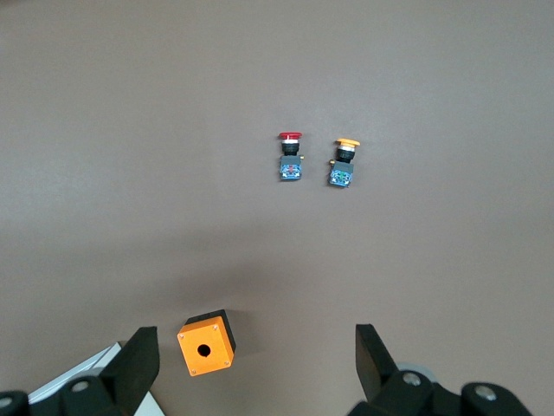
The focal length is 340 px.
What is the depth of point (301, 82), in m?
0.560
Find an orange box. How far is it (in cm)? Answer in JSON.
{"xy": [206, 341], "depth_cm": 54.8}
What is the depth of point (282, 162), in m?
0.550
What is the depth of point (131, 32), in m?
0.560
